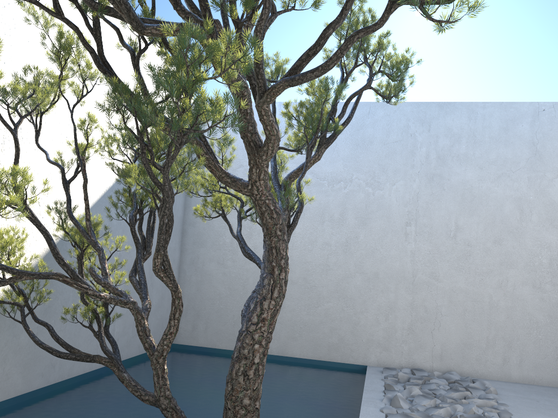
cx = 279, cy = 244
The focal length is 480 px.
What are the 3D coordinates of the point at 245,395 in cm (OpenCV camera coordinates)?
(-15, 66, 210)

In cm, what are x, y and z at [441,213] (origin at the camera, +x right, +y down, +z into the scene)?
(164, -31, 487)

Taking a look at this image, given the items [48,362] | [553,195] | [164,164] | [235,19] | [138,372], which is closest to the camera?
[235,19]

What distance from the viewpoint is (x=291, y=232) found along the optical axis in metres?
2.40

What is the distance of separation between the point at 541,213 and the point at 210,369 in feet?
11.5

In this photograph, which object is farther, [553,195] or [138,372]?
[553,195]

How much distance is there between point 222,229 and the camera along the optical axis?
535 centimetres

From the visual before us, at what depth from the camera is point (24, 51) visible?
2963 mm

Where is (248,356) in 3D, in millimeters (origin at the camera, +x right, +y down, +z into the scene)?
(-132, 492, 2099)

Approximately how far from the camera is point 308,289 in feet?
16.8

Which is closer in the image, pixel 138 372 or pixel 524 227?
pixel 138 372

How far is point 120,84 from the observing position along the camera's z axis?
1788mm

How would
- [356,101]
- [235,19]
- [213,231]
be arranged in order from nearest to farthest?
[235,19], [356,101], [213,231]

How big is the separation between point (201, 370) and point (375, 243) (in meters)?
2.15

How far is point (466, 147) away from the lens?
16.0 feet

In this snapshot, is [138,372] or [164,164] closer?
[164,164]

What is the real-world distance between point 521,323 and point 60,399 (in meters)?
4.08

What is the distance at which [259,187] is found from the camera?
2.26 m

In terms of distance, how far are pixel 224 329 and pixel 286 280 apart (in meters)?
3.19

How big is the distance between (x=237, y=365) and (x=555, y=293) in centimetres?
378

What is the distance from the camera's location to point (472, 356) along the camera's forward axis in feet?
15.5

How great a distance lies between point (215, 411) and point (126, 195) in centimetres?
154

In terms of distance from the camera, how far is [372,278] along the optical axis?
4.98 meters
